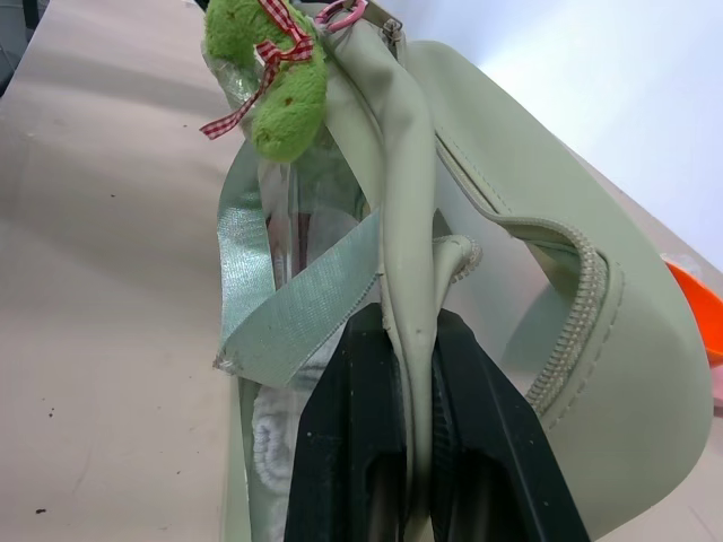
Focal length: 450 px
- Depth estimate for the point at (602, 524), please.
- 0.090 m
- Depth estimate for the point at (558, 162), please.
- 0.119 m
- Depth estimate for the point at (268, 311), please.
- 0.114 m
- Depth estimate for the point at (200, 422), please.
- 0.194 m
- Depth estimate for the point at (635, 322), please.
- 0.079 m
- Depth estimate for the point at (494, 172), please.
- 0.120 m
